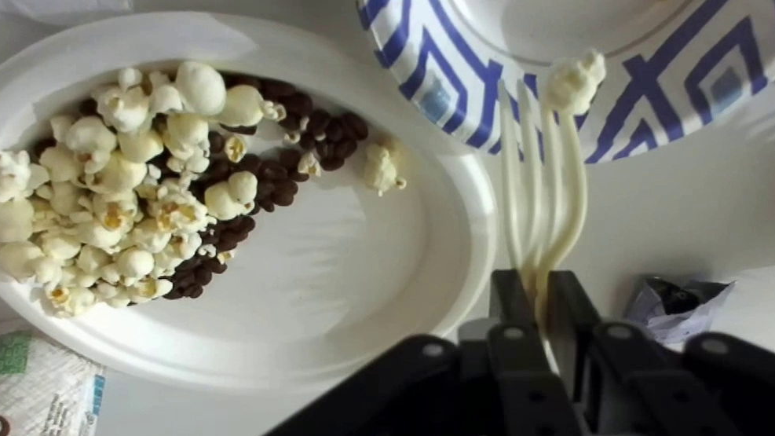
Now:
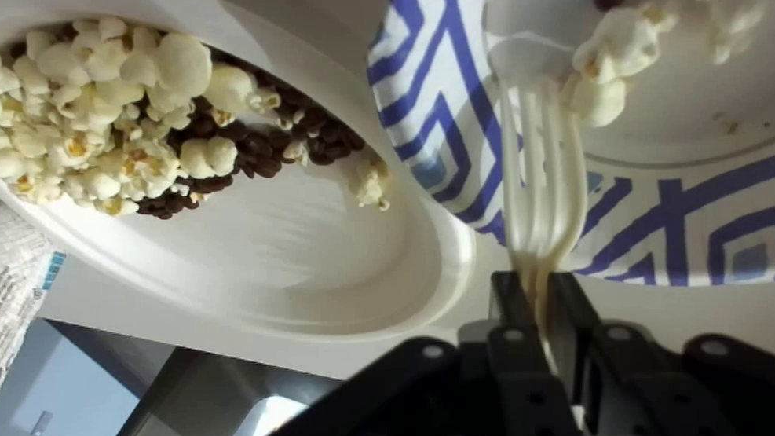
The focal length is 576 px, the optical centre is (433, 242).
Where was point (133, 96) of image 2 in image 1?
[154, 150]
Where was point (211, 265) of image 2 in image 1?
[250, 338]
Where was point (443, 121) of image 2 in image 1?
[433, 52]
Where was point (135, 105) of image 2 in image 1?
[156, 162]
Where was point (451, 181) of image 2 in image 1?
[455, 107]
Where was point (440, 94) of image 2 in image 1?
[424, 27]
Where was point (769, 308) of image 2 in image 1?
[763, 166]
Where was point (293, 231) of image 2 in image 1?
[321, 262]
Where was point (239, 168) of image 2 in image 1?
[258, 205]
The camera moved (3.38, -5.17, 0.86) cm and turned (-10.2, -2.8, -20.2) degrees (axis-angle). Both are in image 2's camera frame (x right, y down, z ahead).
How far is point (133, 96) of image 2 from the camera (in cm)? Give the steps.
Match in image 1: (154, 150)
Lens distortion: small
With the camera's turn undone = (154, 150) rotated by (10.2, 2.8, 20.2) degrees = (241, -46)
Shift in y = -46 - 96 = -142 px
Pixels from centre = -46 - 242 = -288 px
Depth = (focal length * move down - pixels from centre * move ahead) / shift = (576 * (-5.17) - (-288) * 0.86) / (-142) = (-2977.92 - (-247.68)) / (-142) = -2730.24 / (-142) = 19.2 cm
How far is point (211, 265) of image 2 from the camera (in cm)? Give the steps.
Match in image 1: (250, 338)
Lens distortion: small
With the camera's turn undone = (250, 338) rotated by (10.2, 2.8, 20.2) degrees = (277, 173)
Shift in y = 173 - 265 = -92 px
Pixels from centre = 173 - 242 = -69 px
Depth = (focal length * move down - pixels from centre * move ahead) / shift = (576 * (-5.17) - (-69) * 0.86) / (-92) = (-2977.92 - (-59.34)) / (-92) = -2918.58 / (-92) = 31.7 cm
